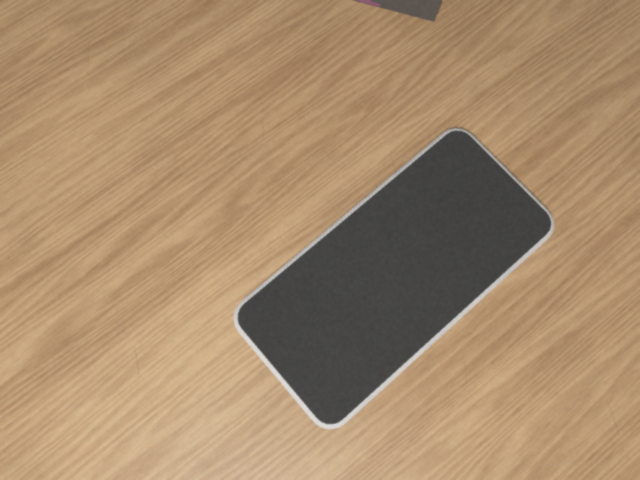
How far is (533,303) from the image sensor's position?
0.334 meters

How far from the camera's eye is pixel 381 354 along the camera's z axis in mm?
318

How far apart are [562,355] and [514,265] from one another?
50mm

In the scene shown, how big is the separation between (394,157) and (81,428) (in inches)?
8.12

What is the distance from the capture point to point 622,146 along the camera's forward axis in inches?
14.04

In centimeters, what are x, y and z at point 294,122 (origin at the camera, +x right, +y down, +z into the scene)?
(-1.4, -6.3, 35.8)

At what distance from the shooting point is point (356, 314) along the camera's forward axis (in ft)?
1.059

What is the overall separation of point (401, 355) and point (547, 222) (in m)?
0.101

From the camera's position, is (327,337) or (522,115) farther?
(522,115)

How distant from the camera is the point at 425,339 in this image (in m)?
0.320

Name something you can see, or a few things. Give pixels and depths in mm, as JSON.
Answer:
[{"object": "phone", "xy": [392, 276], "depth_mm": 328}]

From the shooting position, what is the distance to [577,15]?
0.378m

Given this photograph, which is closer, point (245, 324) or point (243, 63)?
point (245, 324)

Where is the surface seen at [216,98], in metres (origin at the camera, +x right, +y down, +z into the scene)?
(-0.056, -0.077, 0.362)

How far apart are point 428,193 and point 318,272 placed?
70 mm

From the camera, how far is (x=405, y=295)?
1.068 feet

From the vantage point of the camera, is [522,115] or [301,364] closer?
[301,364]

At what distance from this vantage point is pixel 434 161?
0.344 meters
